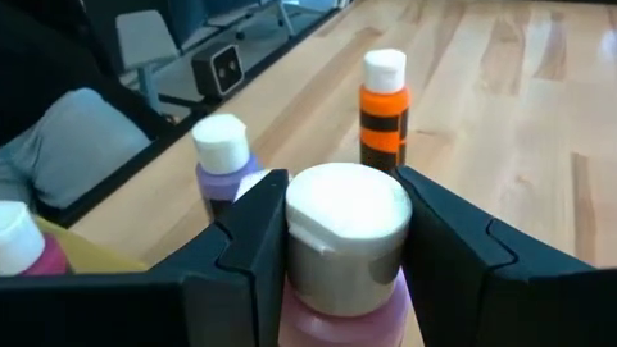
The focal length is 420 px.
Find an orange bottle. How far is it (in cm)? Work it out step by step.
Position in the image: (384, 91)
Edges: (361, 110), (407, 110)
Apparent size = 407 − 361 = 46 px
Physical size ≈ 3.1 cm
Depth = focal length × physical size ÷ apparent size = 420 × 3.1 ÷ 46 = 28.3 cm
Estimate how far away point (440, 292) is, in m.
0.080
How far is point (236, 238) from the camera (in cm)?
6.8
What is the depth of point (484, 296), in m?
0.064
